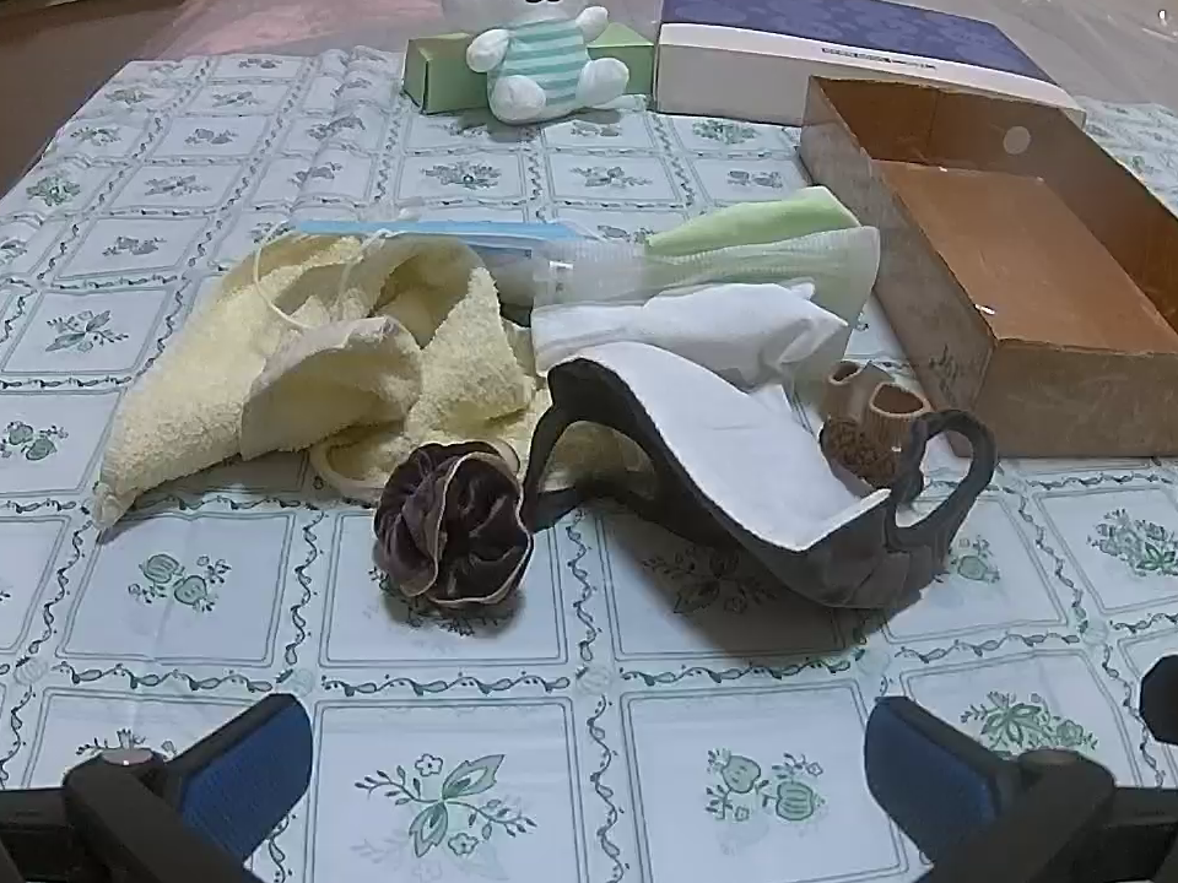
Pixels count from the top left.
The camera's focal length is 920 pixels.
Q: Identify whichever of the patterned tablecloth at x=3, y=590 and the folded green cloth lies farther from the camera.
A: the folded green cloth
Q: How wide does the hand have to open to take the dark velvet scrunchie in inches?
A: 2.1 inches
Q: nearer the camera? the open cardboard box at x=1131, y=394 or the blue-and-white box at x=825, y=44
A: the open cardboard box
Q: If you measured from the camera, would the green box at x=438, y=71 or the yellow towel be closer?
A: the yellow towel
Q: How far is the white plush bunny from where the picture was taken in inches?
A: 23.7 inches
